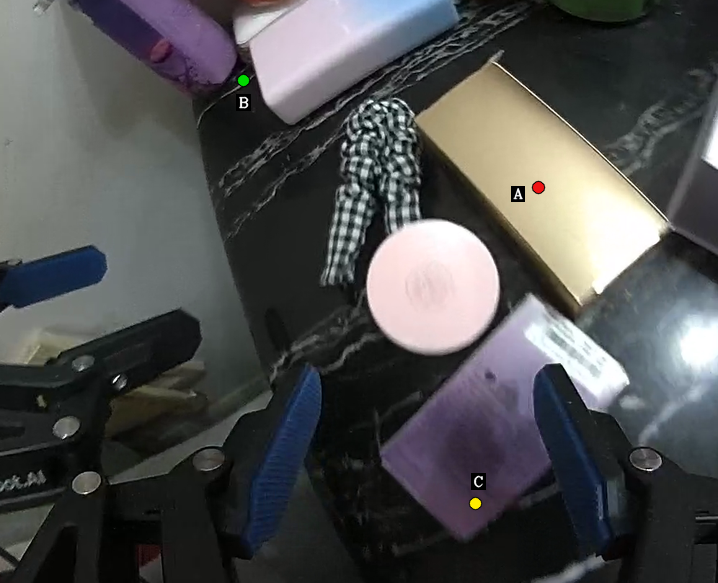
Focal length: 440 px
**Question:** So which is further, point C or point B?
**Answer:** Point B is further.

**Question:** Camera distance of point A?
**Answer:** Approximately 15.1 centimetres.

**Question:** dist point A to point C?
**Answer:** Looks like 12.4 centimetres.

